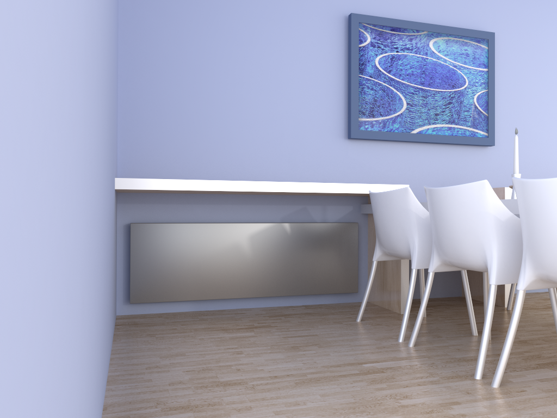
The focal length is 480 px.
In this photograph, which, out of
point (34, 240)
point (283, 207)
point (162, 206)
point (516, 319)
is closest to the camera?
point (34, 240)

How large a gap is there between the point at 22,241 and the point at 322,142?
3.16 metres

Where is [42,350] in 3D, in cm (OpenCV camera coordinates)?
(-24, 14, 49)

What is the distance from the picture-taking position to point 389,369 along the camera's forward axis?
2013mm

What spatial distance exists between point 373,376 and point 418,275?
6.24 ft

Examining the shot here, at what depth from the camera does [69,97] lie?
0.70 meters

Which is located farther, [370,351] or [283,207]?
[283,207]

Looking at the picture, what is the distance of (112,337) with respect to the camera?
8.10 ft

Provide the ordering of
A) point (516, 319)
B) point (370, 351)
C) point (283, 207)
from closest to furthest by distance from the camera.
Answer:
point (516, 319) < point (370, 351) < point (283, 207)

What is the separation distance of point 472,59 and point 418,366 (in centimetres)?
267

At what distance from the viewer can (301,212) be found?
343 centimetres

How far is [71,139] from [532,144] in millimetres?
4125

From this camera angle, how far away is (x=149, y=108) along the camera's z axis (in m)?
3.12

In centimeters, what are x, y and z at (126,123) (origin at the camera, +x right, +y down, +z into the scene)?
(-97, -54, 308)

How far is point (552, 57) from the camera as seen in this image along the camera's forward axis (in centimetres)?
409

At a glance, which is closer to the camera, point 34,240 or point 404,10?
point 34,240

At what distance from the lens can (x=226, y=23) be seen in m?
3.27

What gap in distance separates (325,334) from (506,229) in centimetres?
109

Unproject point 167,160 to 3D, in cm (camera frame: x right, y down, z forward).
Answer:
(-72, -32, 316)

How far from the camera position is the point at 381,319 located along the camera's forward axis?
2.98 metres

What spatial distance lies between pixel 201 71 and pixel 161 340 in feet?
5.80

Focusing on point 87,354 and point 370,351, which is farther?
point 370,351

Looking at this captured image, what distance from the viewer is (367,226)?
3.58 metres
